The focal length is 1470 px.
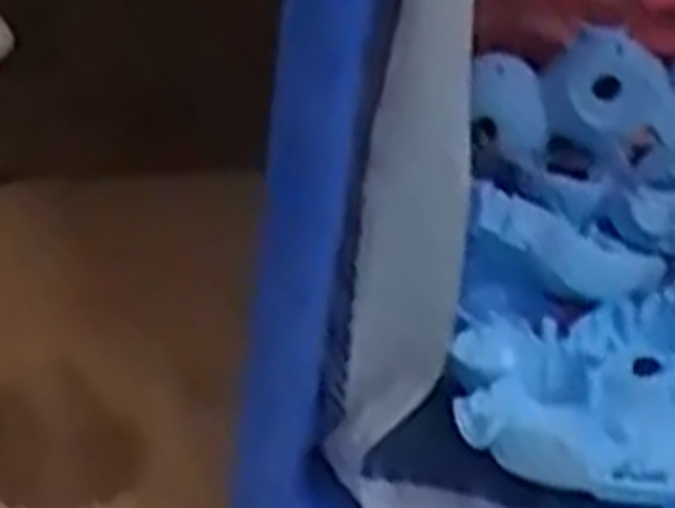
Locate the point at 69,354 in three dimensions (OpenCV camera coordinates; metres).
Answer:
(-0.148, 0.056, 0.805)

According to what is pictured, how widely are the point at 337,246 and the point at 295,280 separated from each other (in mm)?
21

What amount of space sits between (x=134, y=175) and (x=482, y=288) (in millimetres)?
273

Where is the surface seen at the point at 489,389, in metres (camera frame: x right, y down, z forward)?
(0.062, 0.055, 0.606)

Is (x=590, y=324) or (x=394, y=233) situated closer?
(x=394, y=233)

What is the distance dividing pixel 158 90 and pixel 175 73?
0.049ft

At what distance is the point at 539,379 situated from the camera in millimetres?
653

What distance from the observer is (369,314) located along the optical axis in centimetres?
59.4

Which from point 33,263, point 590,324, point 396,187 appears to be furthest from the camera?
point 33,263

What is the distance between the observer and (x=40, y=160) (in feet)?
2.794

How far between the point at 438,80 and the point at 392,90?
0.017 metres

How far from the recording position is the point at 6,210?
2.753 ft

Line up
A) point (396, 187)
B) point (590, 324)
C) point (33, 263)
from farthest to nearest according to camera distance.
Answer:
point (33, 263)
point (590, 324)
point (396, 187)

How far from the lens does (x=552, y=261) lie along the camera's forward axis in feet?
2.258

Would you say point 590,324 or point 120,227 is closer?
point 590,324

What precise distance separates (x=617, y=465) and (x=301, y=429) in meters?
0.133

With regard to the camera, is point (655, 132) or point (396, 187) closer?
point (396, 187)

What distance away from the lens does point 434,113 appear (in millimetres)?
546

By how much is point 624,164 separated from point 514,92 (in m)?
0.075

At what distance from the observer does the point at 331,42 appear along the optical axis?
1.579 ft

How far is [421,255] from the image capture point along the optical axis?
1.907 ft

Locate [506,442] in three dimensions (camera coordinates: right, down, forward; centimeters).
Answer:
(6.6, 7.4, 58.4)

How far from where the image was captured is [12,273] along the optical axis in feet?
2.708
